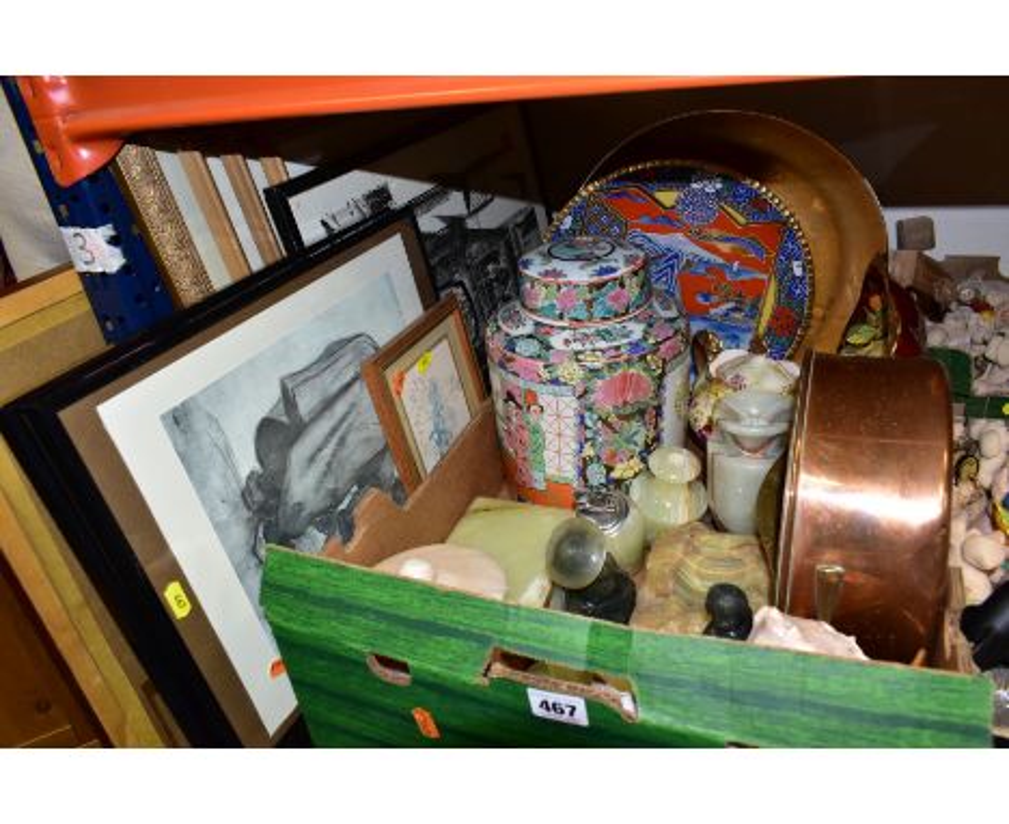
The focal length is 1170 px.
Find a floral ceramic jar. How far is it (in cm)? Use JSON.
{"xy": [585, 369], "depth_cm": 103.1}
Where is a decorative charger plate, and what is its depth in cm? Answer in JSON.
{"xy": [794, 184], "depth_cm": 114.3}
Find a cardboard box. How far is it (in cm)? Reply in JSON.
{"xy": [494, 648], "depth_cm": 81.4}
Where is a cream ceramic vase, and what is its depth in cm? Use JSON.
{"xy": [744, 454], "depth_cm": 101.6}
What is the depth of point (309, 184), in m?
1.086
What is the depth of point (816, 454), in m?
0.853
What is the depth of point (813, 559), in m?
0.846
